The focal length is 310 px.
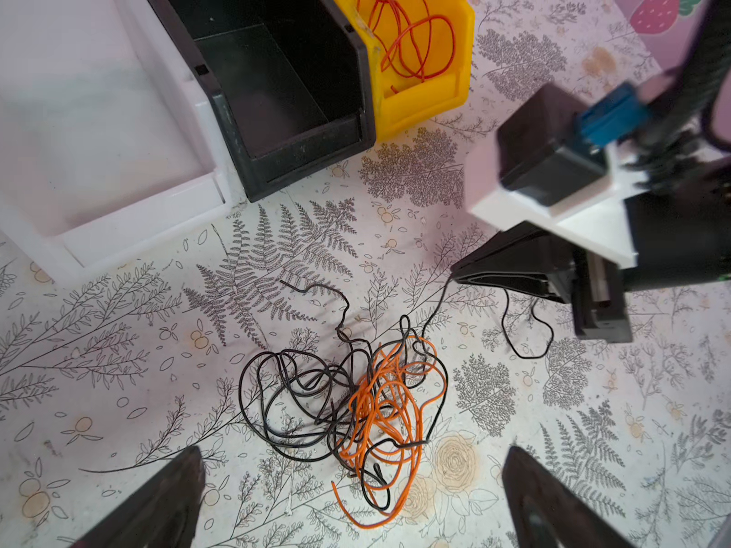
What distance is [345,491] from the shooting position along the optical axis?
0.211 meters

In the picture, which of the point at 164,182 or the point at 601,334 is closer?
the point at 601,334

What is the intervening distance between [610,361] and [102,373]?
433mm

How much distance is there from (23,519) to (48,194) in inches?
7.49

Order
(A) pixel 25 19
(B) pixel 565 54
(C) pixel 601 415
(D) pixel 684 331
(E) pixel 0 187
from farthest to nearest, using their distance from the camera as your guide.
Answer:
(B) pixel 565 54, (D) pixel 684 331, (C) pixel 601 415, (A) pixel 25 19, (E) pixel 0 187

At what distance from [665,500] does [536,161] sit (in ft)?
1.172

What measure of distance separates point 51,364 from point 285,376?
14.7cm

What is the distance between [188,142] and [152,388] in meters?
0.179

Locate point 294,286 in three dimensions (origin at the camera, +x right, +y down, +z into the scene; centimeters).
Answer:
(-5.8, 1.0, 24.4)

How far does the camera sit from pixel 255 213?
0.253m

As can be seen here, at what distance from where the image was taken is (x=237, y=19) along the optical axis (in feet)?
0.957

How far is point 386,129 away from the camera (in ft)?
0.893

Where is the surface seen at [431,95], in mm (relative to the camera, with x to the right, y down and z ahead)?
(60, -153, 292)

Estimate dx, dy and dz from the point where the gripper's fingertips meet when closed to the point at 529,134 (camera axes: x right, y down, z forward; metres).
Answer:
(0.064, -0.103, 0.025)

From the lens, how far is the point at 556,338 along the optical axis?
0.300m

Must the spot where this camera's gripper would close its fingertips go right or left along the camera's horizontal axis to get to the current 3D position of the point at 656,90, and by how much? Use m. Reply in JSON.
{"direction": "right", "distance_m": 0.094}

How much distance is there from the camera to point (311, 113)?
0.295 meters

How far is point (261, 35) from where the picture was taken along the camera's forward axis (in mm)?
306

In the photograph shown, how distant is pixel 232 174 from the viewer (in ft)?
0.682

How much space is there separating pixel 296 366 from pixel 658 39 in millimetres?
773

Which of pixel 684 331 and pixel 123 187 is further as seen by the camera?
pixel 684 331

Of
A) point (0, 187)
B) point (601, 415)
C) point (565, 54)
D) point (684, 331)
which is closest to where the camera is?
point (0, 187)

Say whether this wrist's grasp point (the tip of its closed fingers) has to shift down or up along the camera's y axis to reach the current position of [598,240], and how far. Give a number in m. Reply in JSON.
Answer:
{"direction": "up", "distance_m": 0.069}

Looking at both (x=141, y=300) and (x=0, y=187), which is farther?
(x=141, y=300)

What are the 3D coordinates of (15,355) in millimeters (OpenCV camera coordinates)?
(-219, 47, 182)

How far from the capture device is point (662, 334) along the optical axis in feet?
1.119

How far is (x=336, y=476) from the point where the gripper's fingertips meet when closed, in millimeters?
146
